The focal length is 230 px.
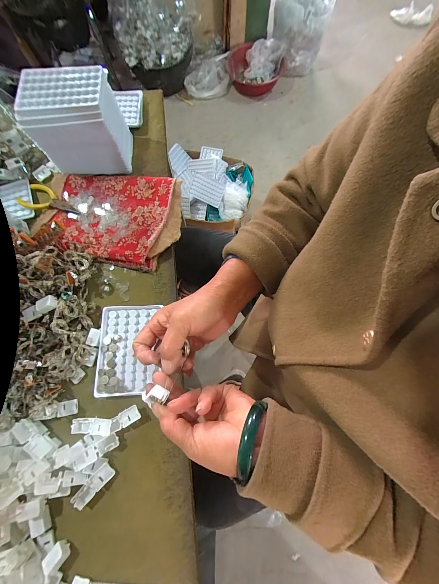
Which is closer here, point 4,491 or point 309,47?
point 4,491

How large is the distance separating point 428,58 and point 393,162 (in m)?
0.053

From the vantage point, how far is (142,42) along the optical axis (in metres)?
1.190

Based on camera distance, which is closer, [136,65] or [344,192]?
[344,192]

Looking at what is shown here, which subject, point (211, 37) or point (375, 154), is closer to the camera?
point (375, 154)

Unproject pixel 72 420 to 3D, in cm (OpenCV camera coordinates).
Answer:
(-20.4, 17.8, 32.2)

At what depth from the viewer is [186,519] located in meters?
0.292

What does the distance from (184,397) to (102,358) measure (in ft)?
0.582

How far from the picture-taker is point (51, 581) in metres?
0.265

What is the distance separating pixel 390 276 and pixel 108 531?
16.38 inches

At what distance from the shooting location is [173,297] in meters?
0.375

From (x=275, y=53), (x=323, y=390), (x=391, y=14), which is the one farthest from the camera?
(x=391, y=14)

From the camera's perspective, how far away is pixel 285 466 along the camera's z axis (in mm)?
196

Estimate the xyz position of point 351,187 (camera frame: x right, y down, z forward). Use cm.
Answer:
(10.2, -8.1, 17.9)

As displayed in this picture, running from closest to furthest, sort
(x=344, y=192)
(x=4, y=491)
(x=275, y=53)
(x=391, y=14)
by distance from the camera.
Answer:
(x=344, y=192), (x=4, y=491), (x=275, y=53), (x=391, y=14)

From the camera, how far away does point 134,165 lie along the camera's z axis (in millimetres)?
445

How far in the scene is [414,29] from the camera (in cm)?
150.3

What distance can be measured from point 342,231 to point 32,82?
48.1 cm

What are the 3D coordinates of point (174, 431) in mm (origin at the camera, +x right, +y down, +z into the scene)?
(-43, 134, 222)

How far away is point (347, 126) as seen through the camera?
0.729 ft

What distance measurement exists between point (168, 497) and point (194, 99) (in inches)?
72.26

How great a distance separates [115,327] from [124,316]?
0.065 ft

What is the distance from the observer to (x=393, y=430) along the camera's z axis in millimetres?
165
